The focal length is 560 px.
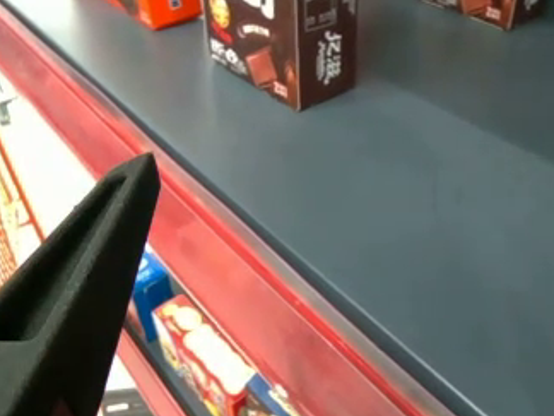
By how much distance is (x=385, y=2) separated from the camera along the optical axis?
43.2cm

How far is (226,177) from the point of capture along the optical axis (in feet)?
0.92

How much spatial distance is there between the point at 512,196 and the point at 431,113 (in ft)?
0.25

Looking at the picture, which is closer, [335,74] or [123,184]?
[123,184]

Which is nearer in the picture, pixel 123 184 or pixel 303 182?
pixel 123 184

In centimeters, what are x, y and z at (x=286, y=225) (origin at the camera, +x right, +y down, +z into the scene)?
(0.5, 0.8, 25.3)

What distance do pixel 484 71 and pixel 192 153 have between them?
0.631 feet

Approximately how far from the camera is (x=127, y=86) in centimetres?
34.8

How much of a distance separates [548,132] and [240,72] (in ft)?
0.61

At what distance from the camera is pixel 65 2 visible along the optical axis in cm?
45.6

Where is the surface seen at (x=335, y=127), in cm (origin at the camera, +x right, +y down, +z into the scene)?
(3.4, -4.5, 30.6)

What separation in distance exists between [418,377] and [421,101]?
0.18 meters

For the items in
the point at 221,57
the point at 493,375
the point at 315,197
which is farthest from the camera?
the point at 221,57

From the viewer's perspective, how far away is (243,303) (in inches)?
10.34

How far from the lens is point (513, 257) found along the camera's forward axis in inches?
9.04

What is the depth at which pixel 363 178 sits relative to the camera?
0.27 metres

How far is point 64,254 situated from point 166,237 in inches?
8.22

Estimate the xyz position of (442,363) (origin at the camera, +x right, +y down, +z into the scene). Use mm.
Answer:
(60, 56, 196)

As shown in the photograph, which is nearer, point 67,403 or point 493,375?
point 67,403

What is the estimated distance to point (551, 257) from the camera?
228 mm

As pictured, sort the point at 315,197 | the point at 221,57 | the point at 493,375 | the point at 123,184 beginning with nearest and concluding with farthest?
the point at 123,184 → the point at 493,375 → the point at 315,197 → the point at 221,57

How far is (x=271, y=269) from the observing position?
245 mm

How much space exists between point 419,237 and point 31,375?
19.3 centimetres
